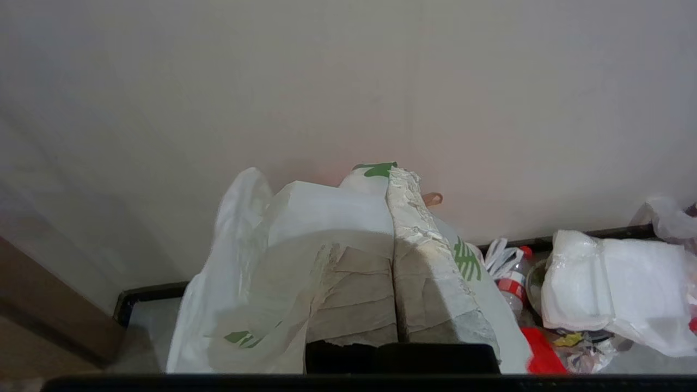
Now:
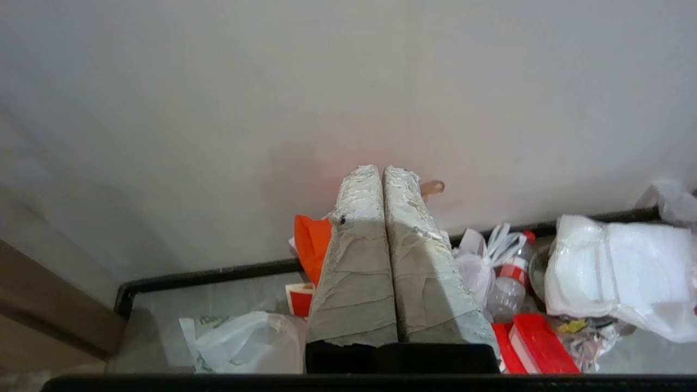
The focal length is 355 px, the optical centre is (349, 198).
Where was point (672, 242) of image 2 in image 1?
[666, 258]
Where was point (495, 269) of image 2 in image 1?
[492, 282]
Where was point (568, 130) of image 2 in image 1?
[562, 147]
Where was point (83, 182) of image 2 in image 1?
[91, 188]
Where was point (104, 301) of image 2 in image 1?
[104, 309]
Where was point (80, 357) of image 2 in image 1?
[77, 364]
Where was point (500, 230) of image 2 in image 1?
[497, 244]
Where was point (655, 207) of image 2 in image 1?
[650, 224]
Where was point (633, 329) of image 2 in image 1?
[629, 344]
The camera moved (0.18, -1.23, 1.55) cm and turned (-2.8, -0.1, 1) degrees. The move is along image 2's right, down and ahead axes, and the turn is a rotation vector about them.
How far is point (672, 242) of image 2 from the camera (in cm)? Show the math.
Same point in image 1: (666, 258)
Lens distortion: small
Without the rotation = (666, 258) rotated by (2.8, 0.1, -1) degrees = (666, 235)
Disparity in y = 235 − 242 = -7 px, too small to triangulate
Depth ≈ 67.5 cm
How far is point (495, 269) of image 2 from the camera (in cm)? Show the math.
Same point in image 1: (492, 282)
Lens distortion: small
Without the rotation = (492, 282) rotated by (2.8, 0.1, -1) degrees = (493, 261)
Disparity in y = 261 − 269 = -8 px, too small to triangulate
Depth ≈ 76.8 cm
